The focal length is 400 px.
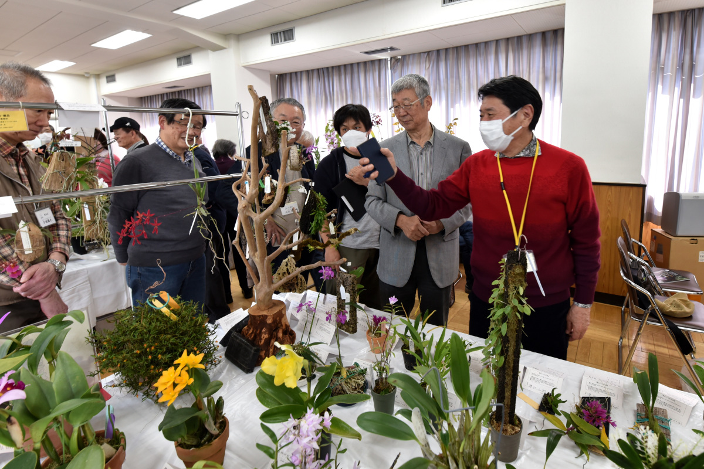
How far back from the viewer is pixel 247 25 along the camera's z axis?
5.48 meters

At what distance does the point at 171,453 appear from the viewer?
39.1 inches

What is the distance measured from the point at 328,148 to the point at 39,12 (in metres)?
4.37

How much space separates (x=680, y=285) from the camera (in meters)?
2.57

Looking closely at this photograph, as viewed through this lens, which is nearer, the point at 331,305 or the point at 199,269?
the point at 331,305

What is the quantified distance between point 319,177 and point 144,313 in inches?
52.1

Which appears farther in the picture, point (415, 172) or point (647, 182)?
point (647, 182)

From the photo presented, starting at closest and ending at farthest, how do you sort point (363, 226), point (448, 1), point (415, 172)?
point (415, 172) < point (363, 226) < point (448, 1)

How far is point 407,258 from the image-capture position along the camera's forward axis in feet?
6.11

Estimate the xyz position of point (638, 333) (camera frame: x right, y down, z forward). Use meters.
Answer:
(1.54, 0.54, 2.14)

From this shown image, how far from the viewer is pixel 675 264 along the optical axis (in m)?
3.39

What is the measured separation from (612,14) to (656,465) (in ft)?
12.5

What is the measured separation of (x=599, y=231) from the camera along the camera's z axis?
149cm

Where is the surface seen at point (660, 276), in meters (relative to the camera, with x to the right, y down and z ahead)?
(2.13, 0.29, 2.74)

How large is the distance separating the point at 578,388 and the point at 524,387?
0.19m

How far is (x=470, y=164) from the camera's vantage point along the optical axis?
161 centimetres

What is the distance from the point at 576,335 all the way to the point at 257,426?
1.21m

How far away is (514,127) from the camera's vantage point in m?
1.46

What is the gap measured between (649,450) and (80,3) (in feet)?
19.7

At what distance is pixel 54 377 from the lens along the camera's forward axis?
79 cm

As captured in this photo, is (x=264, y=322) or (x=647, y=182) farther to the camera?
(x=647, y=182)

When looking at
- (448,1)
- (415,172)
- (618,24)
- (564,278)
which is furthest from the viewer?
(448,1)

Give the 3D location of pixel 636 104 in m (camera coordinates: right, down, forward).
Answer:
(2.36, -1.08, 3.30)
